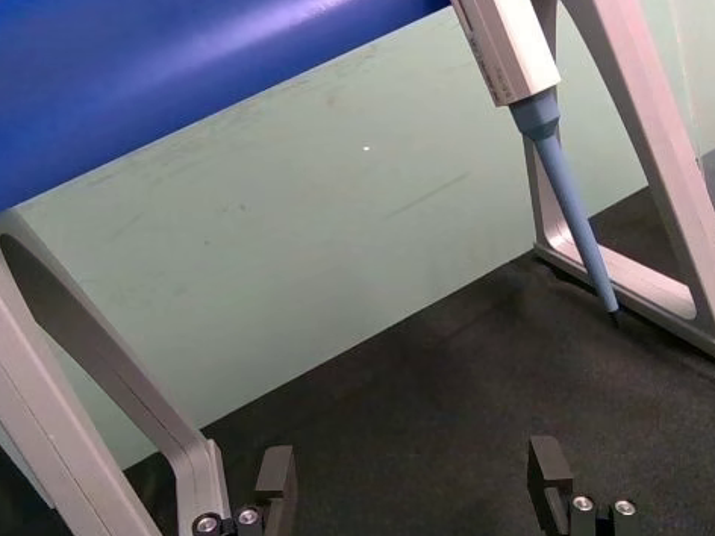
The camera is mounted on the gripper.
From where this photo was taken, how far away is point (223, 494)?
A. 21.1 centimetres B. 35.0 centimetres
B
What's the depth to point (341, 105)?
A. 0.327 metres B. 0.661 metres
B
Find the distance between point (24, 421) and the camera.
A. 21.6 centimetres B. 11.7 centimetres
A
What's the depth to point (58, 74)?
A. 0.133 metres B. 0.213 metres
B
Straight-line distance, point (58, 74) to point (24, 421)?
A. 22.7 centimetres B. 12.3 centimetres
B
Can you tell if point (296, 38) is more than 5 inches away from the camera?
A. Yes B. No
A
